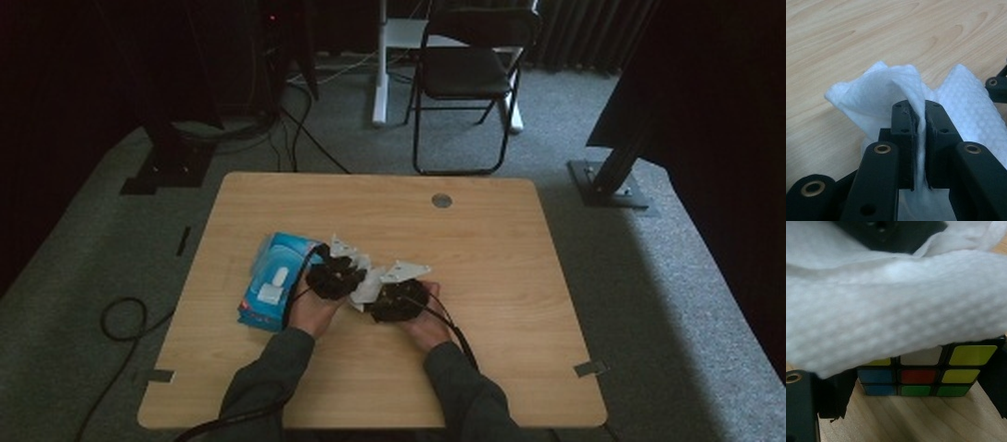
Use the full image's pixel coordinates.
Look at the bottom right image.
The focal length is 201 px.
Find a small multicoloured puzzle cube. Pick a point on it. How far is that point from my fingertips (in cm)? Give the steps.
Where the fingertips would meet: at (911, 342), depth ≈ 11.2 cm
Small multicoloured puzzle cube: at (926, 375), depth ≈ 8.0 cm
Ahead = object depth − fingertip depth = 8.0 − 11.2 = -3.2 cm
Right of the fingertips ≈ 0.4 cm
Down from the fingertips ≈ 1.1 cm
Total distance = √(ahead² + right² + down²) = √((-3.2)² + 0.4² + 1.1²) = 3.4 cm
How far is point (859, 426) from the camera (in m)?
0.10
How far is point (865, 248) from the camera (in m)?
0.07
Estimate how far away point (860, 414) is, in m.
0.11
